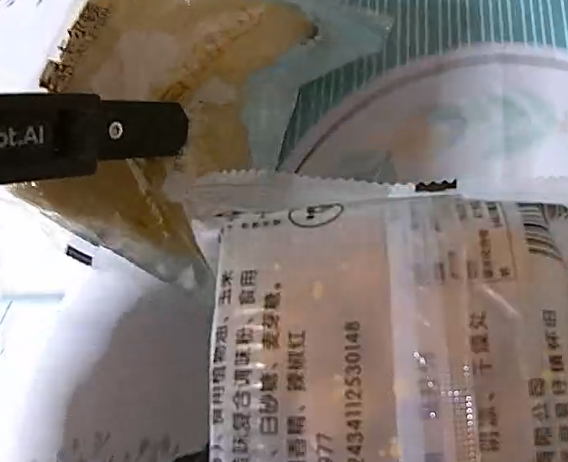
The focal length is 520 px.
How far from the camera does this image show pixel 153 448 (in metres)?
0.20

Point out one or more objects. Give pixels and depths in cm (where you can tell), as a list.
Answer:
- round plate [491,95]: 17.4 cm
- clear snack bag [398,407]

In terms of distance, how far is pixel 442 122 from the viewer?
0.18 m

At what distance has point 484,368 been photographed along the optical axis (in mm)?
82

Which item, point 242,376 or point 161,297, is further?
point 161,297

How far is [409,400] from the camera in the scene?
84 mm

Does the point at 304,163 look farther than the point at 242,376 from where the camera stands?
Yes

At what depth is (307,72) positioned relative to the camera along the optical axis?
197 millimetres

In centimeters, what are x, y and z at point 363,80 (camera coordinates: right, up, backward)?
(2.9, 5.9, -19.4)

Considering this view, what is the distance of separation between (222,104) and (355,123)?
0.05 m

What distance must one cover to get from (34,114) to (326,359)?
85mm

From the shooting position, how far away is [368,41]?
194 millimetres

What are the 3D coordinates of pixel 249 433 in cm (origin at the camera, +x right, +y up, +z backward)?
(-0.8, -3.7, -9.0)

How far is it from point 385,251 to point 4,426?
9.89 inches

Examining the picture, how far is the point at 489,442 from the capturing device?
0.08m

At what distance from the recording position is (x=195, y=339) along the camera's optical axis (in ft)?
0.66

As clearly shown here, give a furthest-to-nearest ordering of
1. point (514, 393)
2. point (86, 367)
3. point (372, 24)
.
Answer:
point (86, 367) → point (372, 24) → point (514, 393)

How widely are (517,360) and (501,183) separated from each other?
0.10 metres
